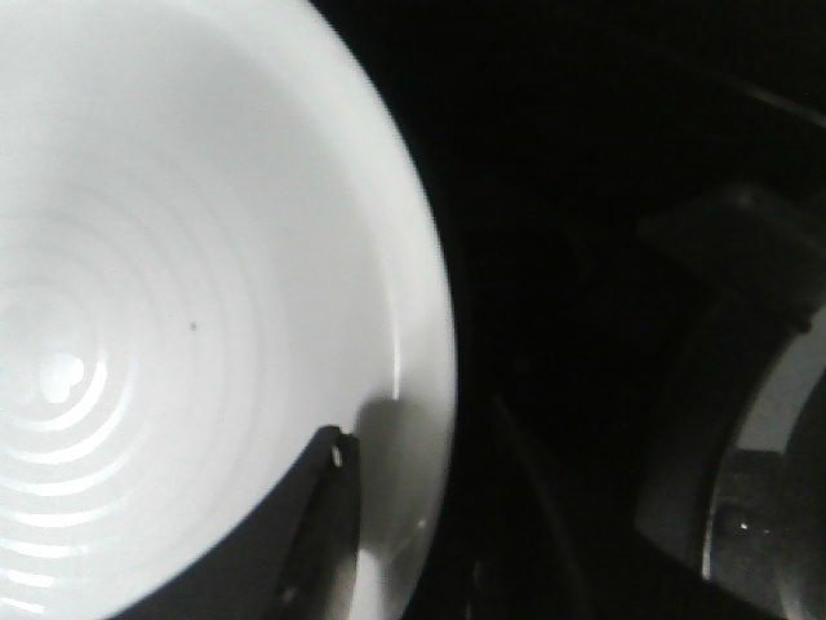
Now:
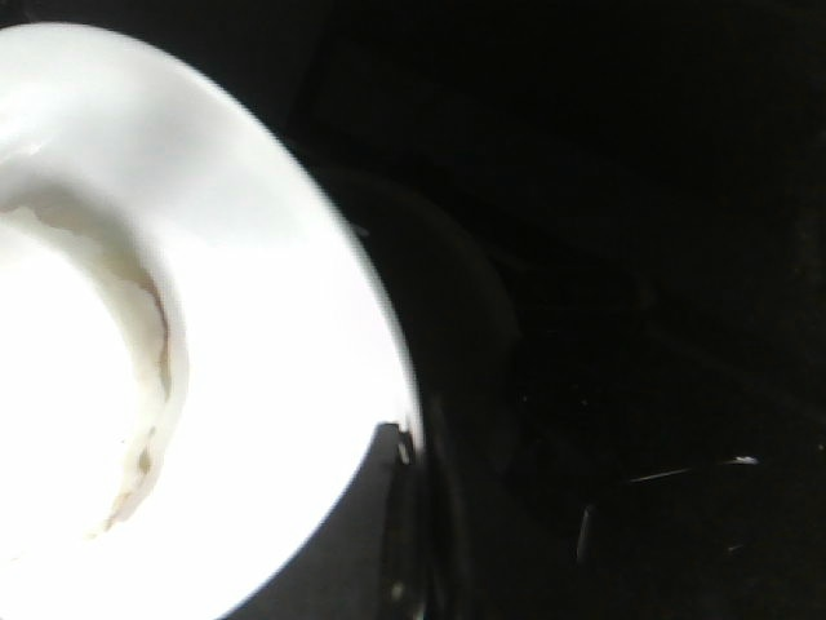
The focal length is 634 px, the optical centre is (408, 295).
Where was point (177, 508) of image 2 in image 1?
out of view
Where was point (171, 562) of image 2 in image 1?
out of view
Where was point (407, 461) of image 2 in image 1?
on the gripper
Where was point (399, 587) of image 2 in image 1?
on the gripper
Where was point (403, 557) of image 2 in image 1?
on the gripper
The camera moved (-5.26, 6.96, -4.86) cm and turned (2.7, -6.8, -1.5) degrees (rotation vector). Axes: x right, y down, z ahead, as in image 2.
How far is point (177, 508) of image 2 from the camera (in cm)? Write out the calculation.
Match in image 1: out of view, so can't triangulate
Depth: about 13.3 cm
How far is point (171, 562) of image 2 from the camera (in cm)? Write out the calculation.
Match in image 1: out of view, so can't triangulate
Depth: about 13.4 cm
